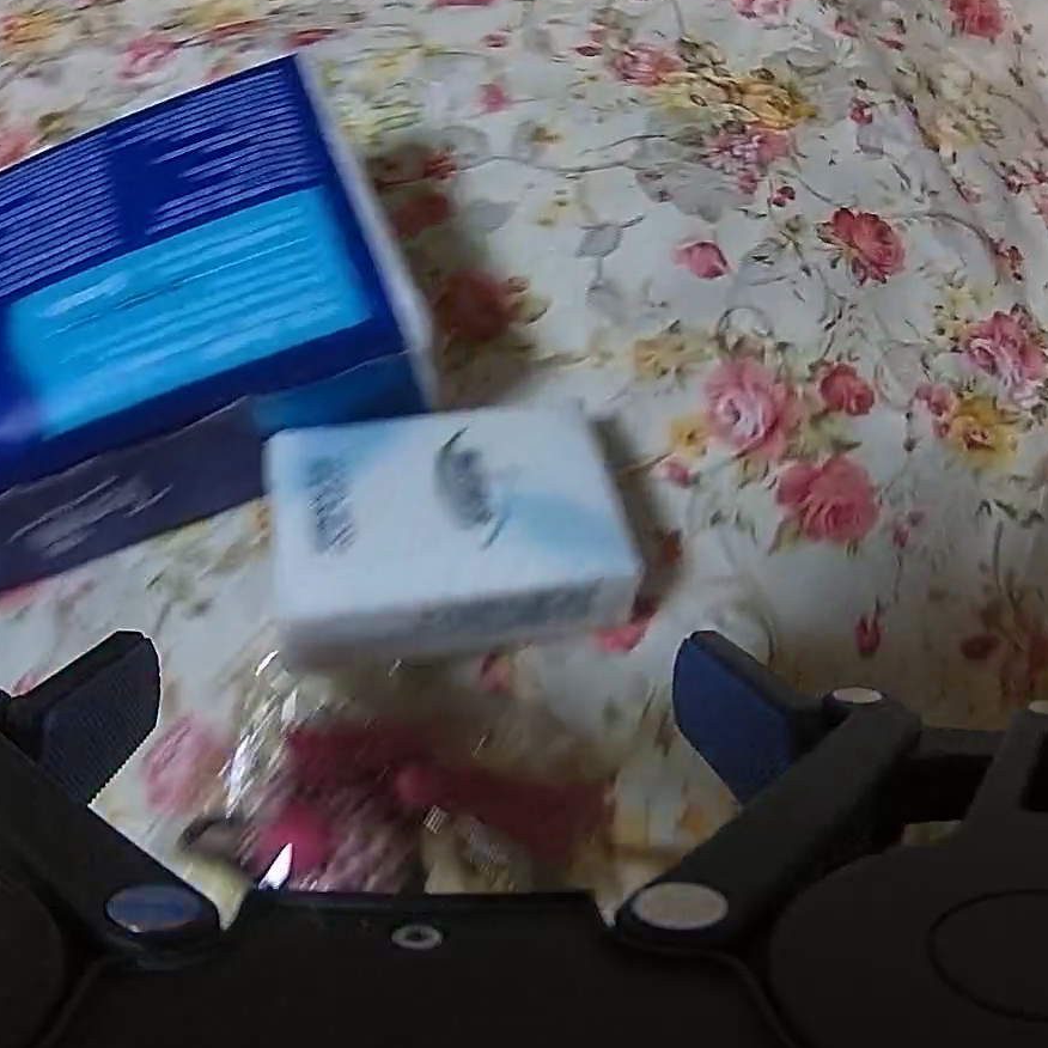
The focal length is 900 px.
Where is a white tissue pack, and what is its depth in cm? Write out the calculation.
Position in the image: (450, 530)
Endpoints: (273, 554), (632, 514)
Apparent size = sqrt((632 - 273)**2 + (554 - 514)**2) = 361 px
True size ~ 7.2 cm
Distance from the camera = focal length * true size / apparent size = 900 * 7.2 / 361 = 18.0 cm
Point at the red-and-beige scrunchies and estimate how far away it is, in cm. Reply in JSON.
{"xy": [414, 805], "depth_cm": 16.3}
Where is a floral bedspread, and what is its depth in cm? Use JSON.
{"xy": [833, 52], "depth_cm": 26.7}
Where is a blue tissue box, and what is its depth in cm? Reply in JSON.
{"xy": [103, 327], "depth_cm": 18.2}
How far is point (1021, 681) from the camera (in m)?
0.180
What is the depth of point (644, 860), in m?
0.177
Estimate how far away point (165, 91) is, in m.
0.286
